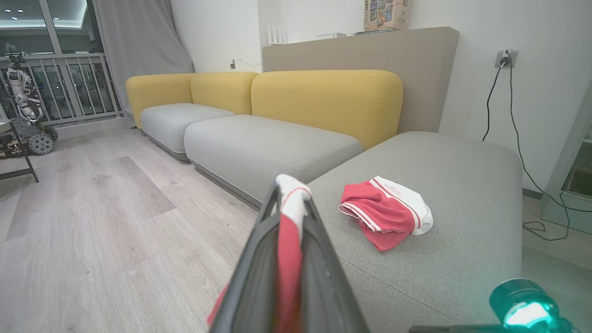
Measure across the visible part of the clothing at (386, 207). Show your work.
Physical size: about 13.6 cm
Edge pixels: (362, 231), (407, 188)
Size in pixels = sqrt((407 - 362)^2 + (231 - 188)^2) = 62 px
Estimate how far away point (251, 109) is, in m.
2.070
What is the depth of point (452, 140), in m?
1.075
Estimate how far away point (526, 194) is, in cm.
125.3
